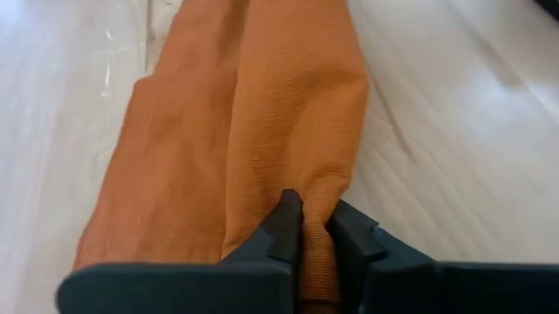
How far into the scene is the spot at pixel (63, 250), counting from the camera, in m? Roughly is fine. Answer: 0.11 meters.
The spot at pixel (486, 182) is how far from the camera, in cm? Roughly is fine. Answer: 10 centimeters.
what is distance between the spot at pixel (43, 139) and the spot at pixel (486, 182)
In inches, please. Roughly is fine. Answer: 7 inches.
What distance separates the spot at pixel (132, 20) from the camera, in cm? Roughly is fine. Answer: 16 centimeters.
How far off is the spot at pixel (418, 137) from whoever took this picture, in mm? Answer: 115 millimeters.
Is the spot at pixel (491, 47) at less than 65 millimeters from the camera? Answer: No.
